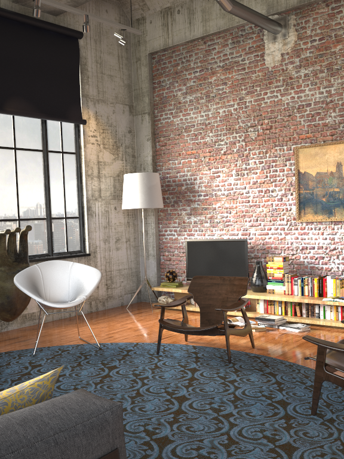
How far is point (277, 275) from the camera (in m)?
7.600
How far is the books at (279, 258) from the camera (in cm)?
762.3
